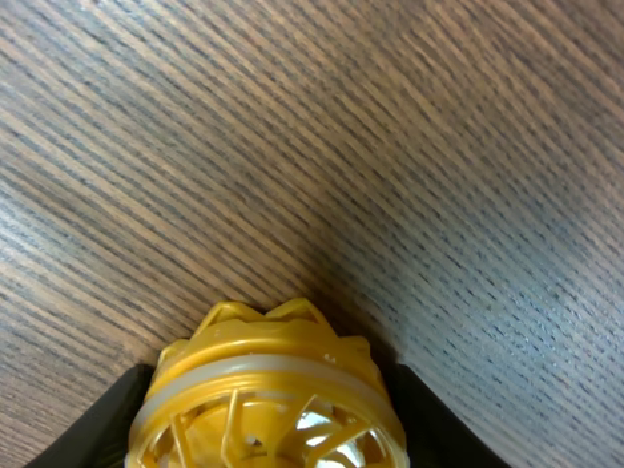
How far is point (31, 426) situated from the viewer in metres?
0.096

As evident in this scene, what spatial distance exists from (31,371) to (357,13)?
9.9cm

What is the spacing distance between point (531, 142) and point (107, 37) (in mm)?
77

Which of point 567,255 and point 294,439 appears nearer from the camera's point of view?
point 294,439

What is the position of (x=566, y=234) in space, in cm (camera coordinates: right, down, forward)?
(5.1, 0.0, 9.1)

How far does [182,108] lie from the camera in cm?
7.4

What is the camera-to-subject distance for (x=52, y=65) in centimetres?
7.0

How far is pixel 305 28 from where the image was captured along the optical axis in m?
0.072

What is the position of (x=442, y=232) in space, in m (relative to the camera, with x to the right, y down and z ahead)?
(0.026, 0.000, 0.088)

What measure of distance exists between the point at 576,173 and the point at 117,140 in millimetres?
86

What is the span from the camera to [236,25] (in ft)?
0.231

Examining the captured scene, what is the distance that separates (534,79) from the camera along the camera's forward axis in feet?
0.259

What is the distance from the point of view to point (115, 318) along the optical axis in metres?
0.088

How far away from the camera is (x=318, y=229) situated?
0.085 m

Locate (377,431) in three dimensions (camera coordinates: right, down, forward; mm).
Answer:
(10, 32, 71)

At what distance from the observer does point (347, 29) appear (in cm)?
7.3

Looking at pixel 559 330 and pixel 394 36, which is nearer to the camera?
pixel 394 36

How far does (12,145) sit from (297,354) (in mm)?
63

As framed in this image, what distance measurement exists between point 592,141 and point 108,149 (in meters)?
0.089

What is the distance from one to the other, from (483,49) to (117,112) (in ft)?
0.211
